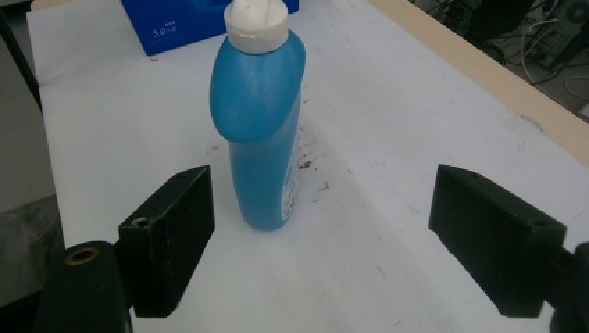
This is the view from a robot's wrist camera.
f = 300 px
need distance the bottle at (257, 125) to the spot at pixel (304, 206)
About 15.4 centimeters.
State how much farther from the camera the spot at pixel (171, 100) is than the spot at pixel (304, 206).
About 7.8 centimeters.
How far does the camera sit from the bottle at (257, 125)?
About 16.1 centimeters.
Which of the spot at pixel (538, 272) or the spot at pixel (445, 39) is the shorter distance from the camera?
The spot at pixel (538, 272).
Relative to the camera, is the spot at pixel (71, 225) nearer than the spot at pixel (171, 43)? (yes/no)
Yes.
